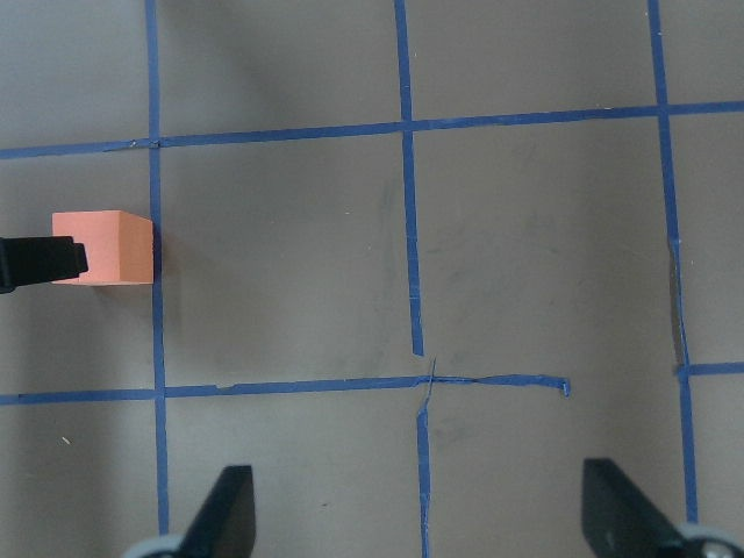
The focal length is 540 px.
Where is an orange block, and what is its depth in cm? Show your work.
Location: (114, 237)
Endpoints: (102, 210), (102, 284)
Span in pixels = 284 - 210 = 74 px
Physical span ~ 6.2 cm
Distance from the camera = focal length * physical span / span in pixels = 540 * 6.2 / 74 = 45.2 cm
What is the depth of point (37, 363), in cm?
51.9
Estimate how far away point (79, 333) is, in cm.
51.8
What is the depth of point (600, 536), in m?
0.13
